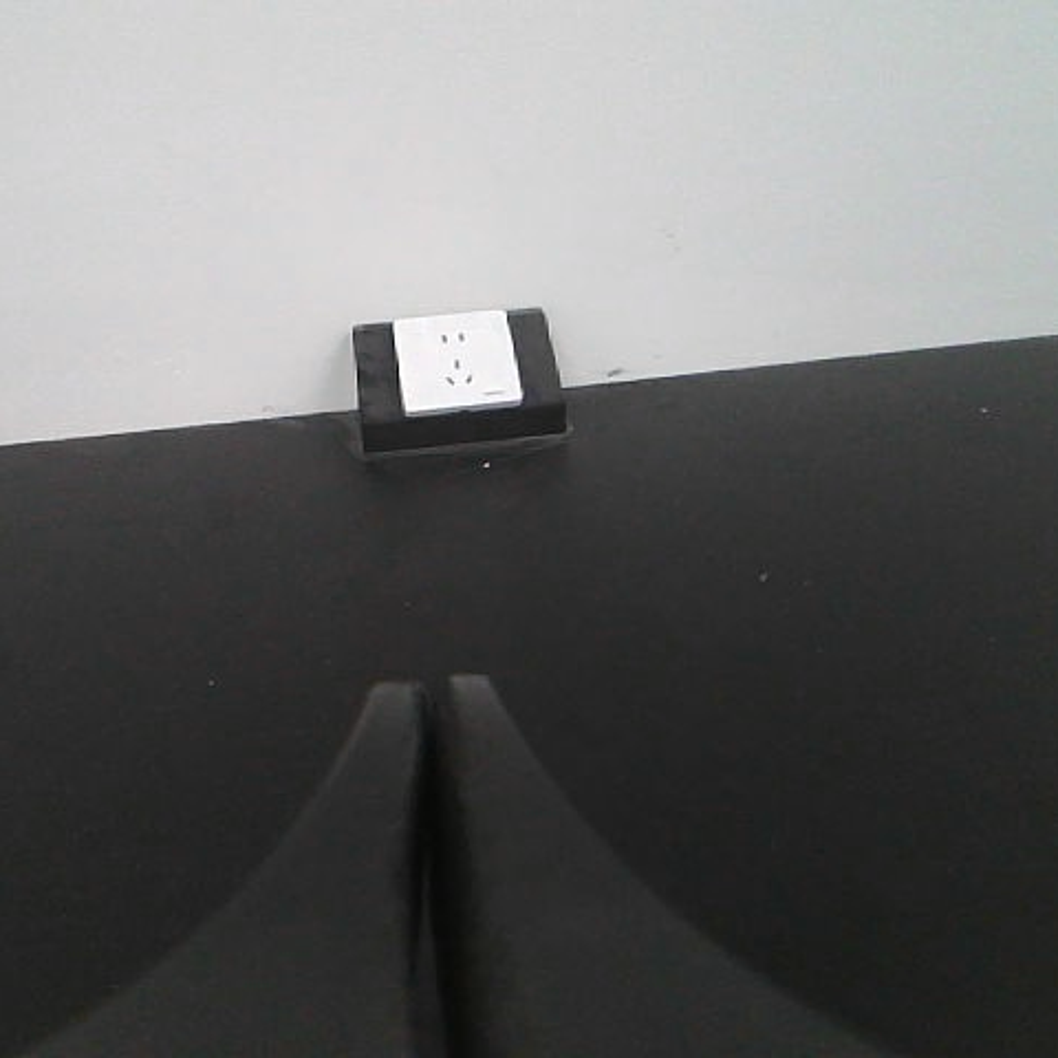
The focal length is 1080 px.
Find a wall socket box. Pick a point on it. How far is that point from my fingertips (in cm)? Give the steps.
Where the fingertips would meet: at (430, 751), depth ≈ 12.0 cm
Wall socket box: at (461, 380), depth ≈ 77.1 cm
Forward = object depth - fingertip depth = 77.1 - 12.0 = 65.1 cm
Right of the fingertips ≈ 2.3 cm
Down from the fingertips ≈ -10.2 cm
Straight-line distance = √(forward² + right² + down²) = √(65.1² + 2.3² + (-10.2)²) = 65.9 cm
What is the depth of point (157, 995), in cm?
6.3
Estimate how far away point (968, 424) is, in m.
0.738
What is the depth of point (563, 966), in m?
0.066
